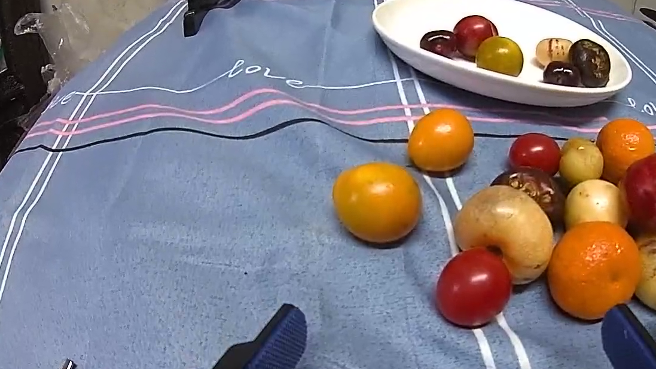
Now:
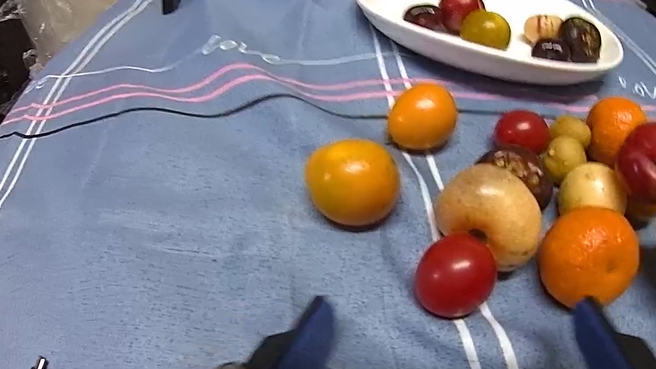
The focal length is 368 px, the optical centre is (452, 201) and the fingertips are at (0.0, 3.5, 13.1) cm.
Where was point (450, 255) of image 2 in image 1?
[468, 269]
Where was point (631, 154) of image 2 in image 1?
[637, 181]
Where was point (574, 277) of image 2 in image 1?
[581, 288]
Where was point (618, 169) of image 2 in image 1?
[622, 188]
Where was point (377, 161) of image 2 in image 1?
[400, 183]
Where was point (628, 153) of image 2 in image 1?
[634, 179]
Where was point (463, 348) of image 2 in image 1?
[481, 354]
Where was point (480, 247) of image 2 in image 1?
[496, 261]
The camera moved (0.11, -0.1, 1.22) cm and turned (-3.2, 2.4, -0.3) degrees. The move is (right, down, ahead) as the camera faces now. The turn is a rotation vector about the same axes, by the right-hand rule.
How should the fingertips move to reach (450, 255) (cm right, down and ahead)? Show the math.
Match in image 1: (468, 269)
Lens distortion: small
Without the rotation = (468, 269) rotated by (3.2, -2.4, 0.3) degrees = (452, 248)
Disparity in y = 248 - 255 = -7 px, too small to triangulate
Depth ≈ 12.8 cm
Right of the camera = (x - centre x) * depth / focal length = (450 - 452) * 12.8 / 368 = -0.1 cm
Down from the camera = (y - centre y) * depth / focal length = (255 - 201) * 12.8 / 368 = 1.9 cm
From the fingertips = (right, down, depth) - fingertips = (-0.1, 1.9, 12.8) - (0.0, 3.5, 13.1) = (-0.1, -1.6, -0.3) cm
Would closing now pinch that exact spot? maybe
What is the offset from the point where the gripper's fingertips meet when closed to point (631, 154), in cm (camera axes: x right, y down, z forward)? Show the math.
Match in image 1: (637, 181)
Lens distortion: too large to triangulate
Depth ≈ 14.5 cm
Right of the camera ≈ 7.7 cm
Down from the camera ≈ -2.0 cm
From the fingertips = (right, down, depth) - fingertips = (7.7, -2.0, 14.5) - (0.0, 3.5, 13.1) = (7.7, -5.5, 1.4) cm
Would closing now pinch that exact spot? no
